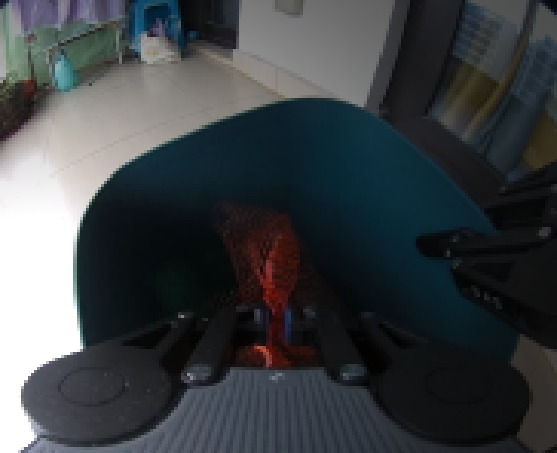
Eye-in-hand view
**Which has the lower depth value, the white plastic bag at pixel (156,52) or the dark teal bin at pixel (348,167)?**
the dark teal bin

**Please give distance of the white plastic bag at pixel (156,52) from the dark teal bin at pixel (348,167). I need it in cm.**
137.8 cm

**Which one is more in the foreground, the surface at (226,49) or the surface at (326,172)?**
the surface at (326,172)

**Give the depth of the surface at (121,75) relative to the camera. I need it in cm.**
100.6 cm

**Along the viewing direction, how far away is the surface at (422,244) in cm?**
16.1 cm

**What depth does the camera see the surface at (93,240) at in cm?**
14.1 cm

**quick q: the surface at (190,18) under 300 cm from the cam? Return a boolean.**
true

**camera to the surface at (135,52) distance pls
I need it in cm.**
107.5 cm

